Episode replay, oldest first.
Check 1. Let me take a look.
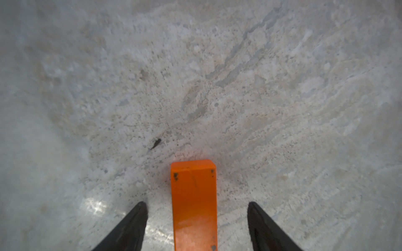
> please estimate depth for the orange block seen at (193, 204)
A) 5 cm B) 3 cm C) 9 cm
C)
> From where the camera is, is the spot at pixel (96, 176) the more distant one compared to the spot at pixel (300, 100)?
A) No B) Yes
A)
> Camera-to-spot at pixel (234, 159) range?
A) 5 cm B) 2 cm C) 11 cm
C)
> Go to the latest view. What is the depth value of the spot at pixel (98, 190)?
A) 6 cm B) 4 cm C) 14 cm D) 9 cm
D)
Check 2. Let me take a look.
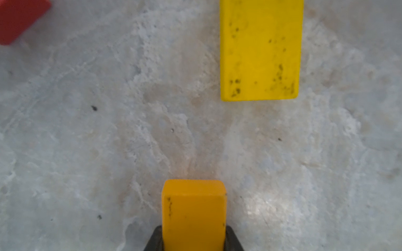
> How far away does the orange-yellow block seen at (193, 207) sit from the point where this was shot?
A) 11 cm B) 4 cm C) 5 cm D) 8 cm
D)
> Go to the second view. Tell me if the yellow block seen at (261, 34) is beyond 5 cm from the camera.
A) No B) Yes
B)
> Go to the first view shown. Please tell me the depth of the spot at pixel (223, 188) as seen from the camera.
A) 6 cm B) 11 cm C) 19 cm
B)
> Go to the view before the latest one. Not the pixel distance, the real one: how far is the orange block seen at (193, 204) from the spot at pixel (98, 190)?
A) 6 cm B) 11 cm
A)
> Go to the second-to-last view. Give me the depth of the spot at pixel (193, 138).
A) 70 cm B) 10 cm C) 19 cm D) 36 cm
B)
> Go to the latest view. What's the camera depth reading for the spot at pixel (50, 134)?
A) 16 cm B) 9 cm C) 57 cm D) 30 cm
B)
